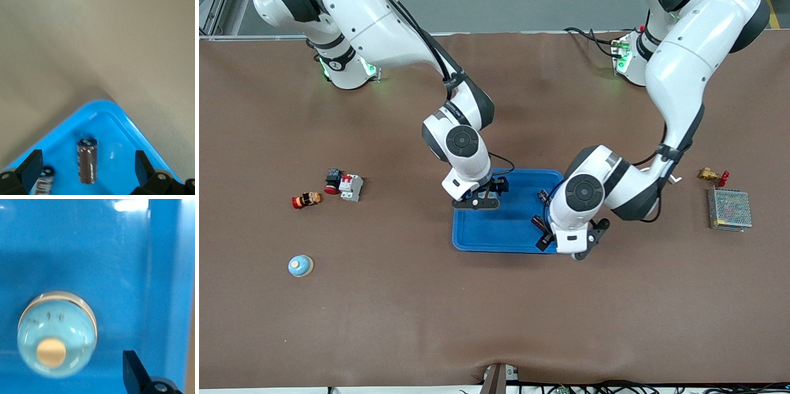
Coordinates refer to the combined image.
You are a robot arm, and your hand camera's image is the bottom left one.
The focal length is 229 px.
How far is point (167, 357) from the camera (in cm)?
16.8
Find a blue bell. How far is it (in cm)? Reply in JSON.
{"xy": [56, 333], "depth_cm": 15.5}
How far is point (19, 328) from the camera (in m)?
0.168
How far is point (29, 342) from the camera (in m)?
0.157
